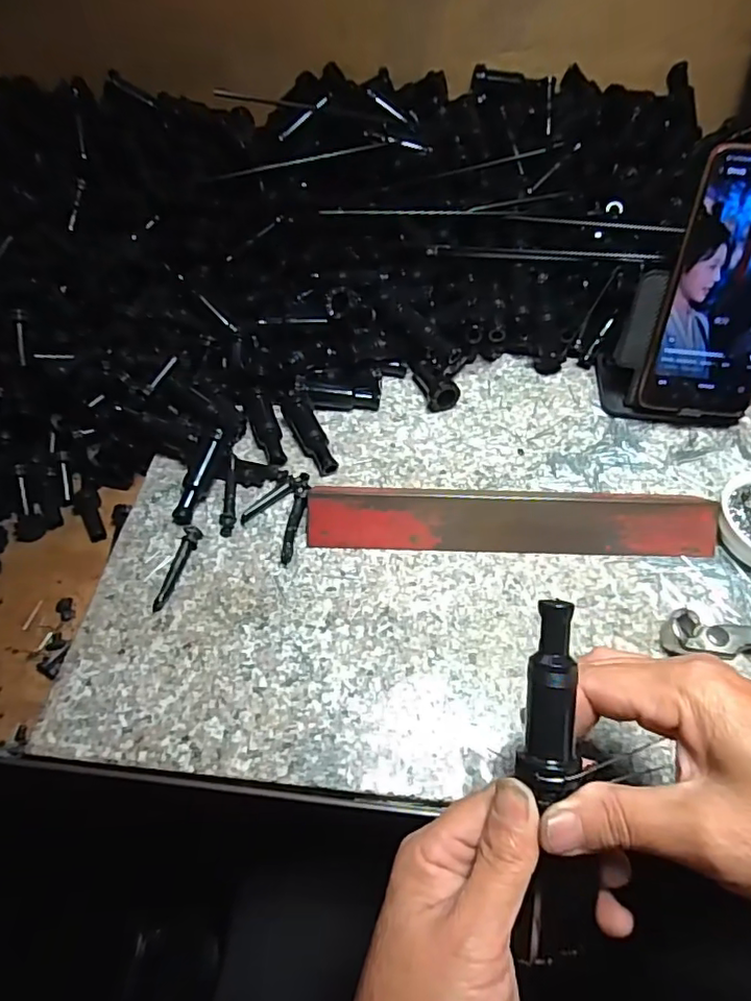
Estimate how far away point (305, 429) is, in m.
0.417
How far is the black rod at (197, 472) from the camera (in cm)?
39.7
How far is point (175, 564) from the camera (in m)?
0.364
